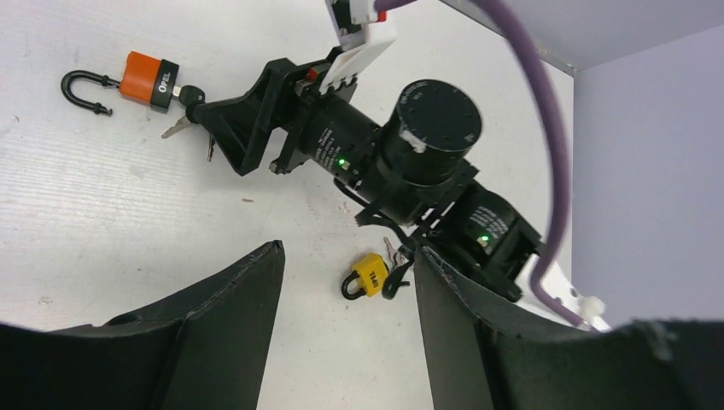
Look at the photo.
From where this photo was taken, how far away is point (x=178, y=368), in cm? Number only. 6.7
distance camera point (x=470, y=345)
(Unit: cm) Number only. 7.2
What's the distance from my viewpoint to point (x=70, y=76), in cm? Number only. 32.1
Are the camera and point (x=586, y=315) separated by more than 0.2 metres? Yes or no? yes
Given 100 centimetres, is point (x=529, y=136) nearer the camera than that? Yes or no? yes
